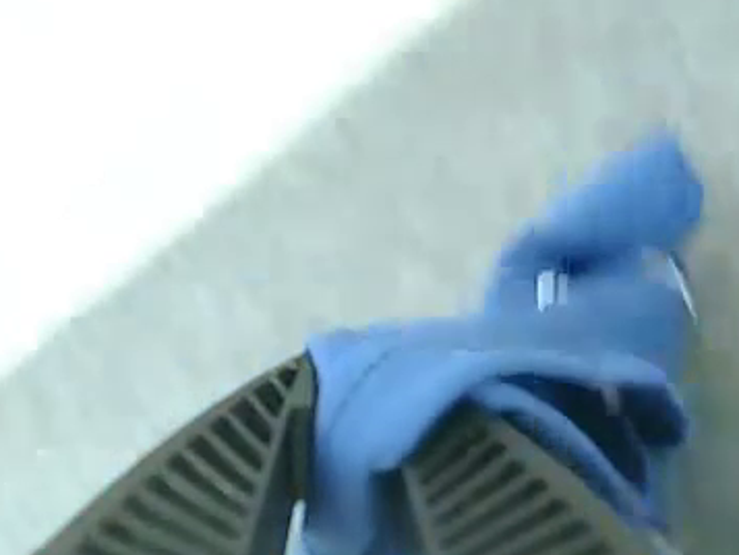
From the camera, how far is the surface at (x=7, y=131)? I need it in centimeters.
51.1 cm
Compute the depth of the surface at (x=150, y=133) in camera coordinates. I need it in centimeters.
49.0 cm
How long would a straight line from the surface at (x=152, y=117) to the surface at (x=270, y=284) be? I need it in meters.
0.120 m
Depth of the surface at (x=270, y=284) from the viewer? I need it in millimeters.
446 mm
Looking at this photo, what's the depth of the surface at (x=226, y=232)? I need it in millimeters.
465 mm
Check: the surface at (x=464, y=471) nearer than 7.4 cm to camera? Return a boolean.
false
